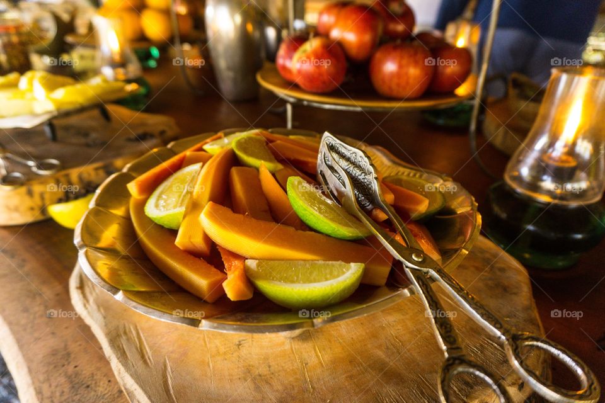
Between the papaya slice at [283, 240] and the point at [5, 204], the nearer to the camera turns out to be the papaya slice at [283, 240].
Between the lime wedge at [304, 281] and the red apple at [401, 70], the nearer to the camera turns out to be the lime wedge.
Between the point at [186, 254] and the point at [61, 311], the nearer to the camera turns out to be the point at [186, 254].
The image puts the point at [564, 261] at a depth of 41.9 cm.
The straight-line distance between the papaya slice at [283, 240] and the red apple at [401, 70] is 28.1 cm.
